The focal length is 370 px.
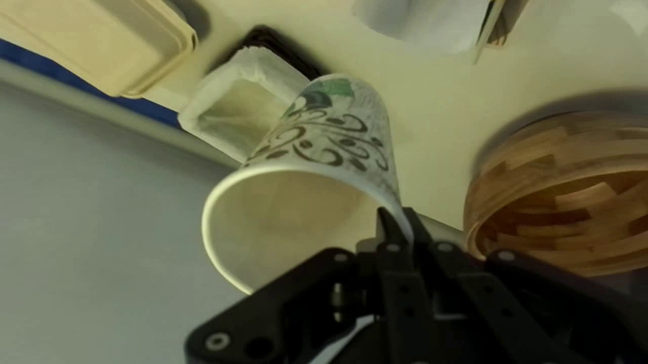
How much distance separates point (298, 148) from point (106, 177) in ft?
1.55

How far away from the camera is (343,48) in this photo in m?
0.45

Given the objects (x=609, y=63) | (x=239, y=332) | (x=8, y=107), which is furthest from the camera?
(x=8, y=107)

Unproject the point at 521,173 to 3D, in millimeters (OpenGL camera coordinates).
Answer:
(213, 11, -406)

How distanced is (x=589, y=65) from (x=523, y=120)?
0.334 feet

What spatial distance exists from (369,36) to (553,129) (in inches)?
9.65

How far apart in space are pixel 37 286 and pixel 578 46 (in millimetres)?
690

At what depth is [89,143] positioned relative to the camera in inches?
20.71

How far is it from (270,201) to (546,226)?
49.6cm

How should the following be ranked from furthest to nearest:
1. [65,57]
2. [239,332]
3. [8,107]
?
[8,107] → [65,57] → [239,332]

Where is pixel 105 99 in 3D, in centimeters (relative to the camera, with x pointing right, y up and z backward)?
(-32.1, 12.3, -54.1)

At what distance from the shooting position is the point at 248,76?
0.40 m

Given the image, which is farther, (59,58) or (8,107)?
(8,107)

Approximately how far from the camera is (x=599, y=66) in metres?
0.45

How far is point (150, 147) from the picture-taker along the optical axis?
0.56 meters

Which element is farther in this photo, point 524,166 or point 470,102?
point 470,102

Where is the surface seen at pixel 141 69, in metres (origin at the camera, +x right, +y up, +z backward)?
(-0.202, 0.126, -0.407)

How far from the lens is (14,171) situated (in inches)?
18.92

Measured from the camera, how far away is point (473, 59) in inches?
17.78

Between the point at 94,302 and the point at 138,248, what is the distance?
0.261 feet

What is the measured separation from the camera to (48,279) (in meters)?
0.45

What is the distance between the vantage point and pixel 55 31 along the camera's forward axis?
374mm
